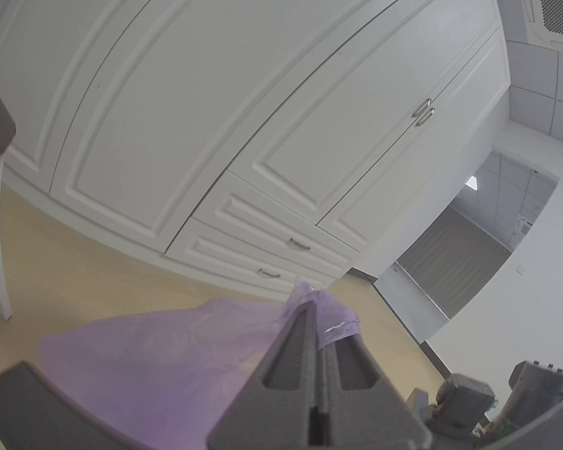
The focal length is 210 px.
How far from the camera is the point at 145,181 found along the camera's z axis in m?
0.525

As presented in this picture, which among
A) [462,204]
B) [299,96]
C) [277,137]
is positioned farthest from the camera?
[462,204]

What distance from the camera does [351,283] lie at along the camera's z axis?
2.049m

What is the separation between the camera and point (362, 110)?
56.2 centimetres

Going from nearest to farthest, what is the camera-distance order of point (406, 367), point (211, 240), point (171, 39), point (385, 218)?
point (171, 39), point (211, 240), point (385, 218), point (406, 367)

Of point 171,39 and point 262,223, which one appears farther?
point 262,223

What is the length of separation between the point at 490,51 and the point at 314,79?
0.941m

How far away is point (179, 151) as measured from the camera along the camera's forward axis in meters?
0.505

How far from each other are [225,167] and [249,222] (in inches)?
8.05

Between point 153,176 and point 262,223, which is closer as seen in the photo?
point 153,176

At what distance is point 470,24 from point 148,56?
1.098 metres

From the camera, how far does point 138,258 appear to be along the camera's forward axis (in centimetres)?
67.8

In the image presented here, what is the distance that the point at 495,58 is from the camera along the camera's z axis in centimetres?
50.2

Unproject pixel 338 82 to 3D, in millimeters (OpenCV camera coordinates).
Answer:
(147, -388, 492)

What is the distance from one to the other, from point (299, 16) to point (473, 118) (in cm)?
96.5

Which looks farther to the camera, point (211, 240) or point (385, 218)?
point (385, 218)

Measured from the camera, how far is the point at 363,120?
583mm

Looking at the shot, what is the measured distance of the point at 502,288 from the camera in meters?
1.362

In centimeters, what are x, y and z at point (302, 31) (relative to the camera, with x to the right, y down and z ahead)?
(3.4, -45.9, 38.8)

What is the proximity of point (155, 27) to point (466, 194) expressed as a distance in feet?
20.577

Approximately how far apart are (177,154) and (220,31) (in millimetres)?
309

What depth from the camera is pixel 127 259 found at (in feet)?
2.134

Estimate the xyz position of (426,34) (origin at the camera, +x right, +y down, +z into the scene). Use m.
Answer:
(0.452, -0.618, 0.422)
